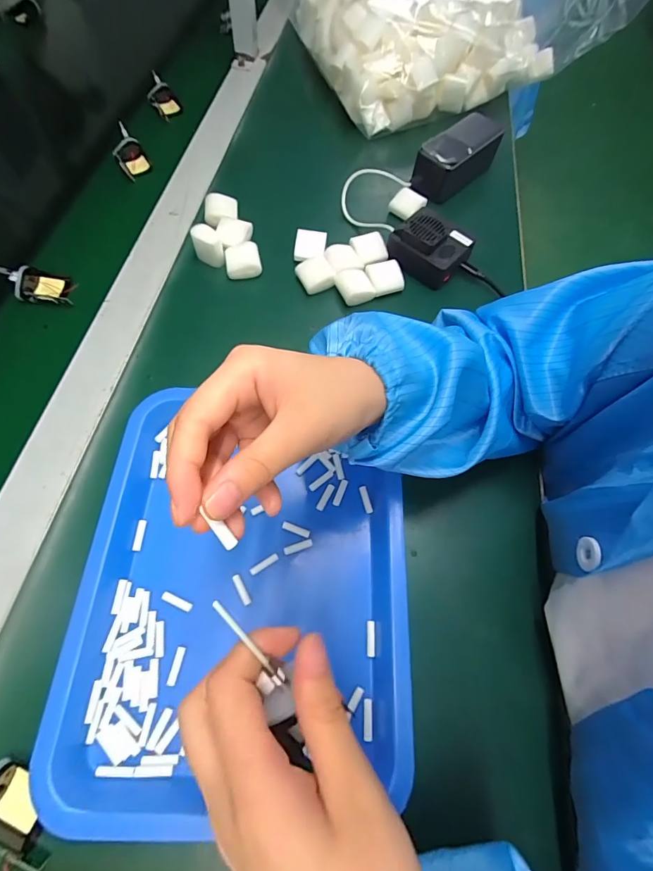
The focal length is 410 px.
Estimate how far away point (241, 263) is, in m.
0.438
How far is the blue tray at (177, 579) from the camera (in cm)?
29.8
